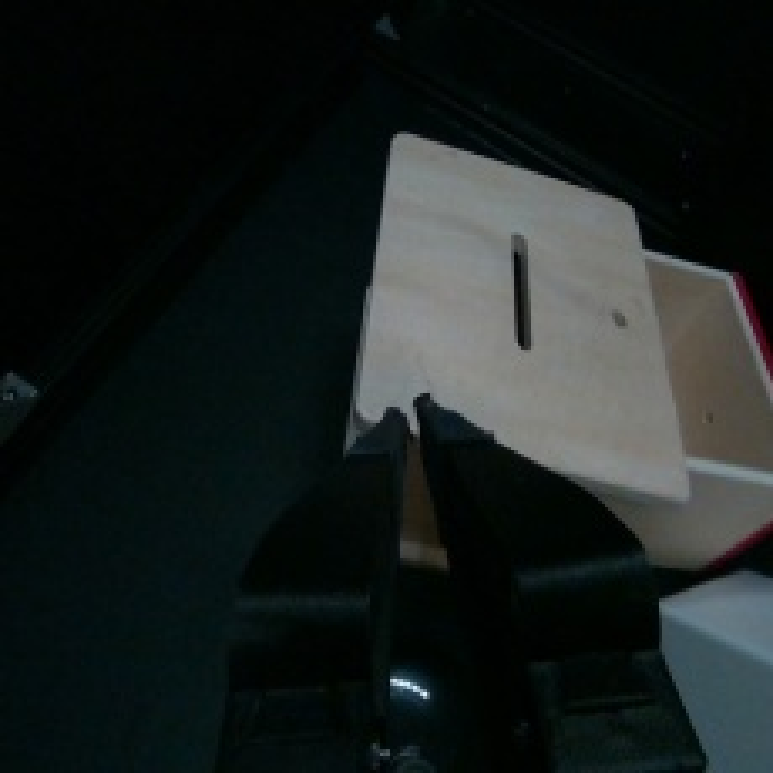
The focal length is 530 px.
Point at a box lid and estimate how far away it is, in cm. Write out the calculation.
Location: (515, 300)
Edge pixels: (373, 275), (664, 359)
Span in the image = sqrt((664 - 373)^2 + (359 - 275)^2) = 303 px
Physical span: about 13.3 cm
Depth = focal length * physical span / span in the image = 530 * 13.3 / 303 = 23.3 cm
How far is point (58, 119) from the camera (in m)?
0.285
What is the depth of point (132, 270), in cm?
35.7
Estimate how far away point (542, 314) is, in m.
0.238
